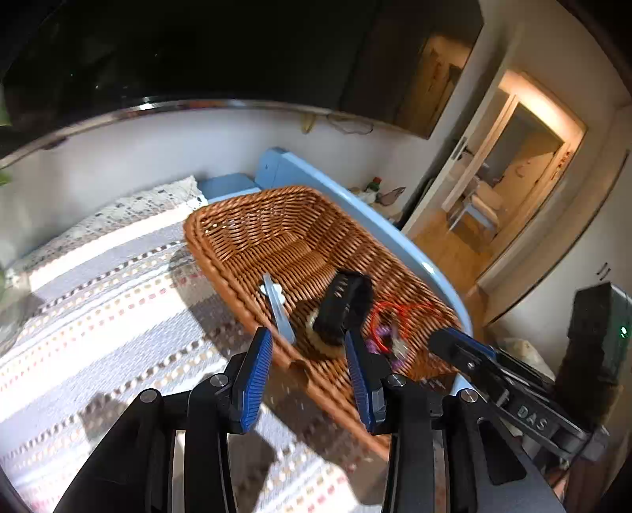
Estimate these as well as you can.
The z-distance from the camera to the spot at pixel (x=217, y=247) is 246mm.
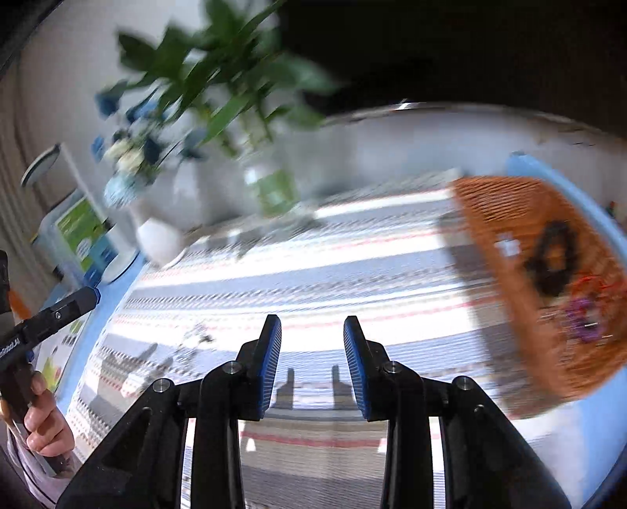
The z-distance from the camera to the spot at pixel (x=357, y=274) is 291mm.
